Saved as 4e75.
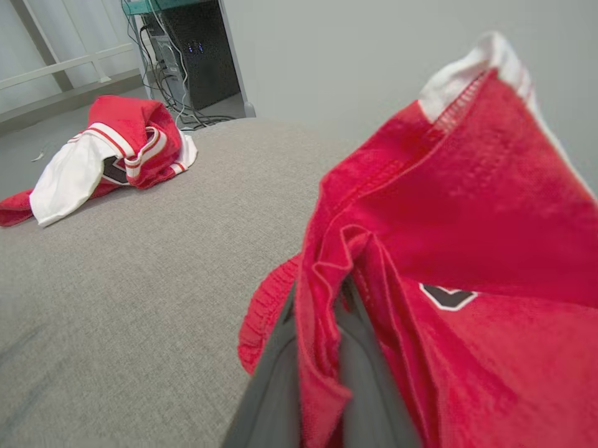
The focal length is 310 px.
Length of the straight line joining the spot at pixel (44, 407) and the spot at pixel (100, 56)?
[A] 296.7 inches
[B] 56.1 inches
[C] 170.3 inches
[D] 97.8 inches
D
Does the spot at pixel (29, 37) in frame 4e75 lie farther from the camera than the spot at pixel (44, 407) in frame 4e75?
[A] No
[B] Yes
B
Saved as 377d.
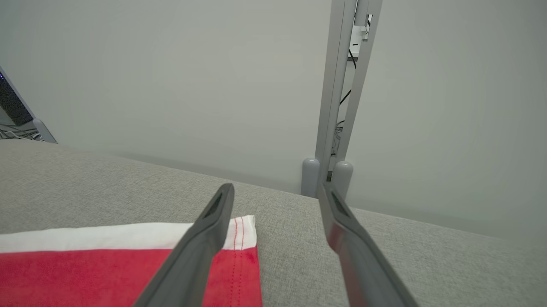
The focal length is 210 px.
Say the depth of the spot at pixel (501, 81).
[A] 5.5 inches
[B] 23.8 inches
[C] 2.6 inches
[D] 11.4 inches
D
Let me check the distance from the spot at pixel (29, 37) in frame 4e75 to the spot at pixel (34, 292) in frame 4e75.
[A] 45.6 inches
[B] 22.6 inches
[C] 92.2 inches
C
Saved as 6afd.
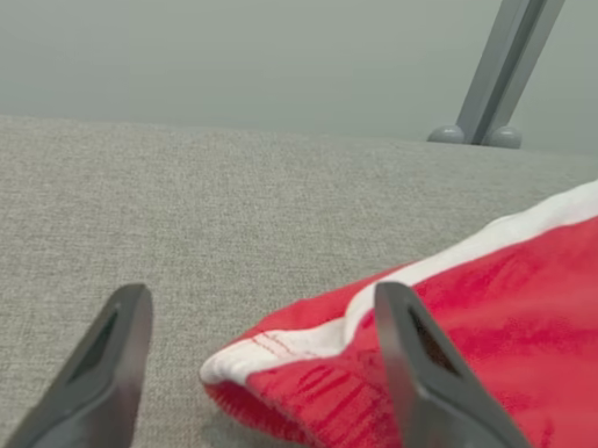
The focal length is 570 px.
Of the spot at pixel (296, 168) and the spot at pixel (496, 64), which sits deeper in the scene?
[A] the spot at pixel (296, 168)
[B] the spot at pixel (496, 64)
B
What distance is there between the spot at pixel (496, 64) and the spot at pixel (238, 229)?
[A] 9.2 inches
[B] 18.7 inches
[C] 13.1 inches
B
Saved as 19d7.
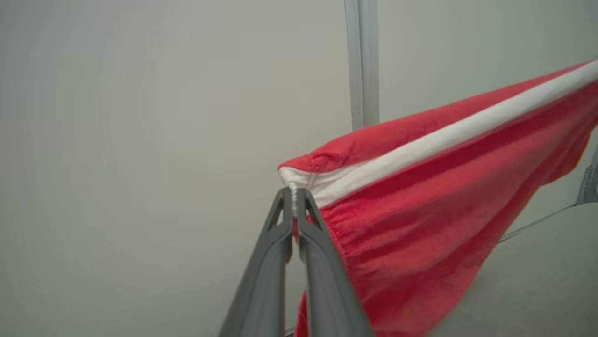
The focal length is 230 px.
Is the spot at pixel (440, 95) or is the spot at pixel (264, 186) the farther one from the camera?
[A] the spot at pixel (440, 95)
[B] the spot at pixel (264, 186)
A
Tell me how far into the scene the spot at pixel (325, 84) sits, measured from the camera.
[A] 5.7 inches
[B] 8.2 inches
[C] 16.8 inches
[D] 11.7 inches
C
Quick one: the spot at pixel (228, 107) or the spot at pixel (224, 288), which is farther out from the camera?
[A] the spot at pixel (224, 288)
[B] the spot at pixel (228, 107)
A
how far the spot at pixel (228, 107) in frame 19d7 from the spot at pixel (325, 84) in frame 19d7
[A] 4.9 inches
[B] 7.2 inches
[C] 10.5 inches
B
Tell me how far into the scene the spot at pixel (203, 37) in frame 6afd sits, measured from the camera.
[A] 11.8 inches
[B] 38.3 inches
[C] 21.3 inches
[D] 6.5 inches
C
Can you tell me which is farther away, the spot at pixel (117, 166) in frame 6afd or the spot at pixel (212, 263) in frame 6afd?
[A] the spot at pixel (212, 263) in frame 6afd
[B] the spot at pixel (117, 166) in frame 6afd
B
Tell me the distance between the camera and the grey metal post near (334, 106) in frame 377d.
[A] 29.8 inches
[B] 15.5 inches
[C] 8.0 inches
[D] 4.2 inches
B
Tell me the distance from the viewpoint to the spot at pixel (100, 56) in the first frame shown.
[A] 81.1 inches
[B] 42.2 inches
A
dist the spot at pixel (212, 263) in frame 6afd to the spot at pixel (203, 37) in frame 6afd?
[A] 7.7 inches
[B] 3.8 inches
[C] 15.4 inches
C
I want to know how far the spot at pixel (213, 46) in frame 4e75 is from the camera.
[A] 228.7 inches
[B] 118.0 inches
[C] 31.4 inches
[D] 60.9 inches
D
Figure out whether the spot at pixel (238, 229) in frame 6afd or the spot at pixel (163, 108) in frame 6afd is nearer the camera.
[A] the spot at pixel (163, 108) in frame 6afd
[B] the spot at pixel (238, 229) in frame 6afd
B
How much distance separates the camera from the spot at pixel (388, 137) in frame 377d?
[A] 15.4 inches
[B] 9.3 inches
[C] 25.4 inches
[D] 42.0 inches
A
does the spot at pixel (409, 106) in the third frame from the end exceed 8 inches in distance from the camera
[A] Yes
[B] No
A
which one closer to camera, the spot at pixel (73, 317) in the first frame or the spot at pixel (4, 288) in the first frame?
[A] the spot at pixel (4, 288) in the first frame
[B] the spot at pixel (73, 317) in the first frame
B
